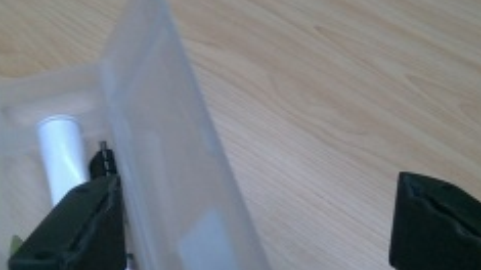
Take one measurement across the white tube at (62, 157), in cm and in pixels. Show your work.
Real size ≈ 2.2 cm
Edges: (44, 162), (82, 153)
Size in the image = √((82 - 44)² + (162 - 153)²) = 39 px
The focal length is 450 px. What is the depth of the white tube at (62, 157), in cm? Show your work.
Distance = focal length · real size / size in the image = 450 · 2.2 / 39 = 25.4 cm
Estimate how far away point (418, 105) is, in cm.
28.7
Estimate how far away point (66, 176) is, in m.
0.25
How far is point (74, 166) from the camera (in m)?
0.25
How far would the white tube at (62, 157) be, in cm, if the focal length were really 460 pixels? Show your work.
Distance = focal length · real size / size in the image = 460 · 2.2 / 39 = 25.9 cm
